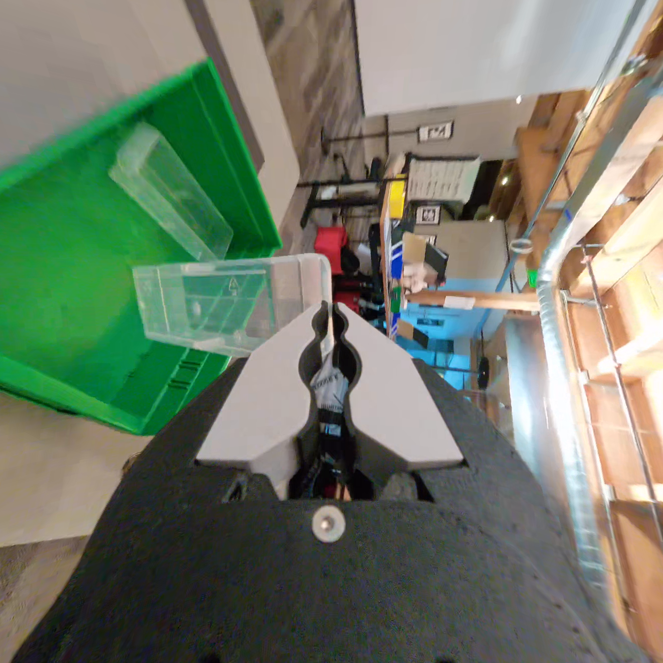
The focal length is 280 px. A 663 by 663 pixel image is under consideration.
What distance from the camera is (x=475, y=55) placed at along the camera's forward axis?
331.1 centimetres

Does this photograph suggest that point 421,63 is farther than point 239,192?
Yes

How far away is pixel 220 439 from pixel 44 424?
0.284 meters

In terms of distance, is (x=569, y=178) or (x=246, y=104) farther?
(x=569, y=178)

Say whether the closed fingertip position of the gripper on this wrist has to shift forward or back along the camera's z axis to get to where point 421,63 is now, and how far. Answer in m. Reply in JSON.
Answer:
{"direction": "forward", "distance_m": 3.325}

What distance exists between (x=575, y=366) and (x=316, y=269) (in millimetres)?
4262

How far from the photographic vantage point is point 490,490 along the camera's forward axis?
0.191ft

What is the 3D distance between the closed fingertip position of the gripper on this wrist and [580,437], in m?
3.934

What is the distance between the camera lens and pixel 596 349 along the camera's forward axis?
140.38 inches

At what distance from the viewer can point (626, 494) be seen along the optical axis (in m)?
2.655

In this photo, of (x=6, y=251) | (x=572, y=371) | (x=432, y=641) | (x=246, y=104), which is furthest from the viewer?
(x=572, y=371)

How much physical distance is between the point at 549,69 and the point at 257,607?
523.5cm

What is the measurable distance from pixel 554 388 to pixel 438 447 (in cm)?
416.3

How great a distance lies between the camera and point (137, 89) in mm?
294

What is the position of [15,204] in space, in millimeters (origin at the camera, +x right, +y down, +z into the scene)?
(-240, -96, 211)

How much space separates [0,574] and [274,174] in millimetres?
1211

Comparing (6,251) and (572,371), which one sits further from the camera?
(572,371)

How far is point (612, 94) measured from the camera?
302.2cm

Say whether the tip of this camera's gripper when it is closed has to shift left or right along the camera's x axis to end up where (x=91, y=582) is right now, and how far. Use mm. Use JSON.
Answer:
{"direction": "left", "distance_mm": 40}

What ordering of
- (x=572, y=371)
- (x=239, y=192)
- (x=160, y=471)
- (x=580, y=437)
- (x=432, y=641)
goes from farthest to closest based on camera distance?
(x=572, y=371) → (x=580, y=437) → (x=239, y=192) → (x=160, y=471) → (x=432, y=641)

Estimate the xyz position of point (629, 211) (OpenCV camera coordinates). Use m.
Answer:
(3.700, -1.485, 3.451)

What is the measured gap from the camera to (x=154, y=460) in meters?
0.063

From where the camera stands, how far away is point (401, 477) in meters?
0.061

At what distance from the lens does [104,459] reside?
28.9cm

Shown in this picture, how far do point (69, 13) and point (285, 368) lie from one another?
0.376m

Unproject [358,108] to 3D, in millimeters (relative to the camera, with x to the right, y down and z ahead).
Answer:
(384, -3202, 3989)

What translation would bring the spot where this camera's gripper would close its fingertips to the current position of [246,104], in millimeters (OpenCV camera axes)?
(-145, -371, 321)
